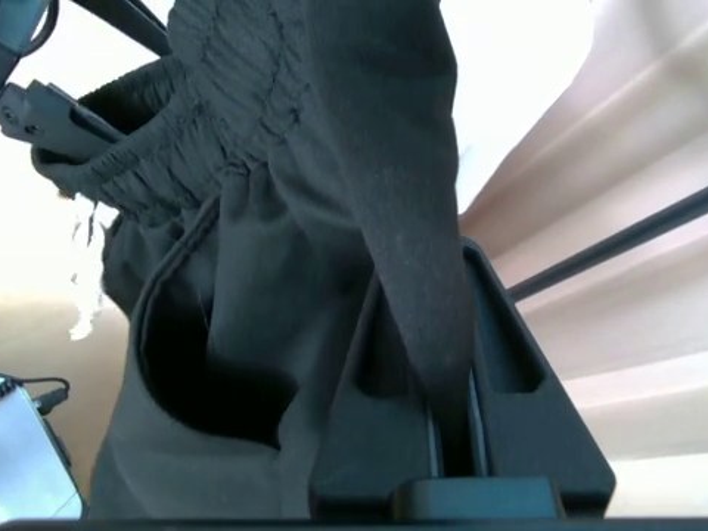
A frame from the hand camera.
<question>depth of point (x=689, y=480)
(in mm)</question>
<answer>694 mm</answer>
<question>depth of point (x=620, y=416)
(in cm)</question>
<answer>77.7 cm</answer>
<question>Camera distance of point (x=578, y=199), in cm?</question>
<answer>65.7 cm</answer>
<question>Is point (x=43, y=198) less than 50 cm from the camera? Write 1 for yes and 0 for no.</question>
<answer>0</answer>
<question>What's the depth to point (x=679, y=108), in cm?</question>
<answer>50.1 cm</answer>
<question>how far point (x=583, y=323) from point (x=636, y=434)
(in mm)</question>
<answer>207 mm</answer>
